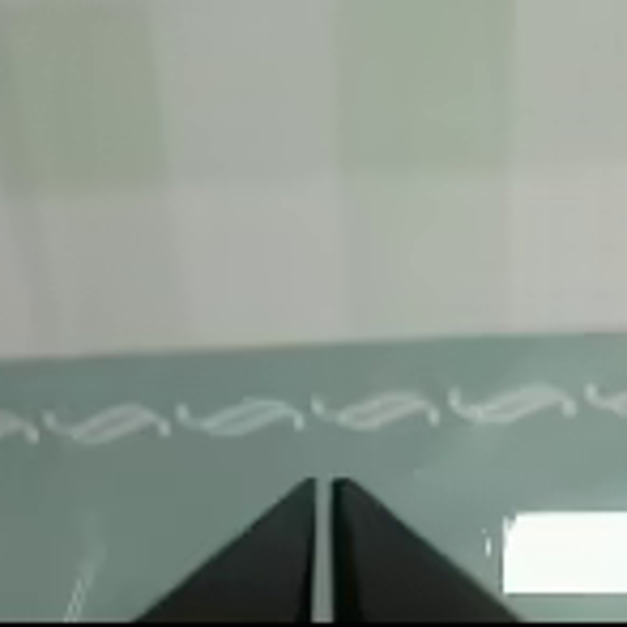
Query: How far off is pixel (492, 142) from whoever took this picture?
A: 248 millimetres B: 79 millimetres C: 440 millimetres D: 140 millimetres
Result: A
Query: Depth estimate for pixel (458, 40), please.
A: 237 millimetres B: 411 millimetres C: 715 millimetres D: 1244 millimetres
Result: A
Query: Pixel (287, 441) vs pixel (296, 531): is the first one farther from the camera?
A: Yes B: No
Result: A
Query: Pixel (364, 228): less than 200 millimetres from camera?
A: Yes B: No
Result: B
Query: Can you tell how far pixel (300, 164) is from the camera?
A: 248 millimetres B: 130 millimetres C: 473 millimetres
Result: A
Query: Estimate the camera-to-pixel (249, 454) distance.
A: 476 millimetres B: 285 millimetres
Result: B
